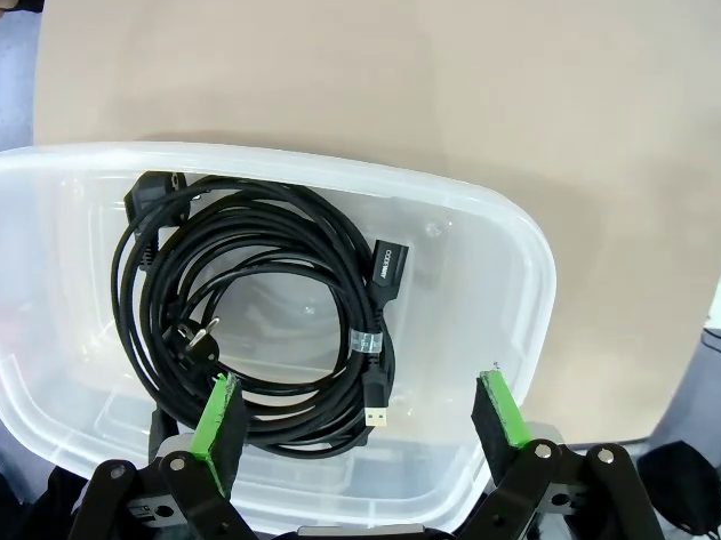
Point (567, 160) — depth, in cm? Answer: About 24.8 cm.
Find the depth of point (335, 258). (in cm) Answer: The depth is 22.3 cm.
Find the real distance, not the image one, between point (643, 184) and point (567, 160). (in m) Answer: Approximately 0.069 m.
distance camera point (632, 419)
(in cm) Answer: It's about 32.3 cm away.
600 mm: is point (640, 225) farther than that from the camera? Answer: No
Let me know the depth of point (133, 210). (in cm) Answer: 21.9 cm or so.
